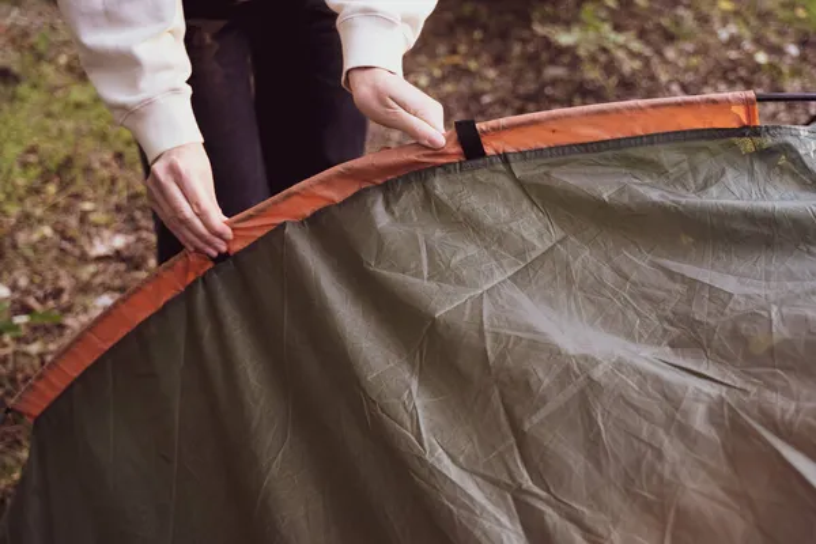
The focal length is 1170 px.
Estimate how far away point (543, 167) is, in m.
1.54
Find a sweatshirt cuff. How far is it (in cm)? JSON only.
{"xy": [163, 124], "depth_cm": 153.5}
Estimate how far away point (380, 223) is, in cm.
154.6
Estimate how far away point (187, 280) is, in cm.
162.3
